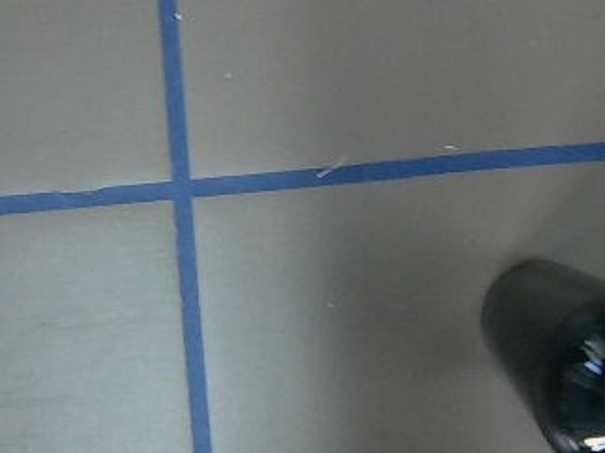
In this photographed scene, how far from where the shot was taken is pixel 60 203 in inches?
18.58

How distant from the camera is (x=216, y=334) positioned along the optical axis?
47.4 cm

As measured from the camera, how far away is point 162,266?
1.549 ft

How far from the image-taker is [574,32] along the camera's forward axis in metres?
0.45

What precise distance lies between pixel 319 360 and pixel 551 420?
0.18 metres

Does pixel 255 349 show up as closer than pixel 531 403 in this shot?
No

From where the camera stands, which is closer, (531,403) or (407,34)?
(531,403)

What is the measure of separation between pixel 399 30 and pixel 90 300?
0.22 meters

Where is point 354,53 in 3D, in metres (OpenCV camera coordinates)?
(0.028, -0.093, 0.458)

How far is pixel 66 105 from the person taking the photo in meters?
0.47

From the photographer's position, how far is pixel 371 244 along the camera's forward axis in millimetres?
466

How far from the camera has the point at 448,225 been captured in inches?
18.22

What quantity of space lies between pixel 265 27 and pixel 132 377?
200mm

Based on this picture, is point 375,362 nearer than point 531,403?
No

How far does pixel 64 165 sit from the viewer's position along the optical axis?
0.47 m

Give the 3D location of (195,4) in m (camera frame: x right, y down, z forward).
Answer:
(-0.057, -0.118, 0.460)

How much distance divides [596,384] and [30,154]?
0.31m

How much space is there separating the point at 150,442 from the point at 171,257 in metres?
0.10

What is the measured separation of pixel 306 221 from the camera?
1.530 feet

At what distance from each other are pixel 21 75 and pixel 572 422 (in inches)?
12.94

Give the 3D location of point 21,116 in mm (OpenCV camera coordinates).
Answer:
(-148, -58, 469)
